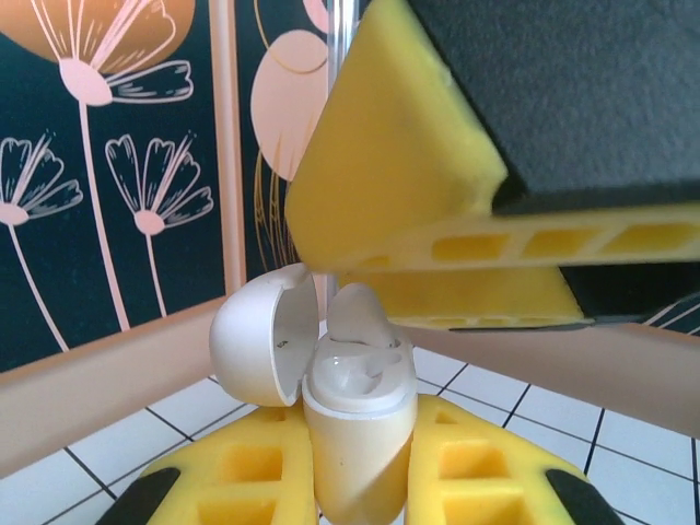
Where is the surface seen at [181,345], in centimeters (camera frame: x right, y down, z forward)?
(-24.4, 11.7, 63.0)

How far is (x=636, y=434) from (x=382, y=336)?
620mm

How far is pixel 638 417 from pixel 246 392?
2.453 feet

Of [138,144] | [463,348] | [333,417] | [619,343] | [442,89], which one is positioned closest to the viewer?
[442,89]

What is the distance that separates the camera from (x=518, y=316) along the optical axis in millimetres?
106

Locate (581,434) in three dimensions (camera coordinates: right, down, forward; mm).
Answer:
(297, 216, 546)

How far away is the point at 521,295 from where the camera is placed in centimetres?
10.8

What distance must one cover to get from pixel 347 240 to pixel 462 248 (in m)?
0.016

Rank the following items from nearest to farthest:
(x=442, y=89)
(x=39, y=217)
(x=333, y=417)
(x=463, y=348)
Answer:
(x=442, y=89) < (x=333, y=417) < (x=39, y=217) < (x=463, y=348)

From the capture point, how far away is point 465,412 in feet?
0.266

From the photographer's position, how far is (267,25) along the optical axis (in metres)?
0.655

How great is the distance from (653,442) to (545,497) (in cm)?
62.5

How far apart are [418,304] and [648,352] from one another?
66.3cm

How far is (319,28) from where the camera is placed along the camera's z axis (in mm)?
746

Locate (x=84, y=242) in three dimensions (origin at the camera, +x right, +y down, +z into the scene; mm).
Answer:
(-304, -26, 496)

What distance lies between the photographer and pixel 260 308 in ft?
0.243

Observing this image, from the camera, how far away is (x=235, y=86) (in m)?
0.629

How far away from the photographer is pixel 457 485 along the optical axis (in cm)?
6.1

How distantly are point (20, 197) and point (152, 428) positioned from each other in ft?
1.007

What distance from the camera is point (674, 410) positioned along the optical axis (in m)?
0.610

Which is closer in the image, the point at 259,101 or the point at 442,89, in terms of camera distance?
the point at 442,89

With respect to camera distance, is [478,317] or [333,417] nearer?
[333,417]

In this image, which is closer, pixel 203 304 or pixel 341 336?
pixel 341 336
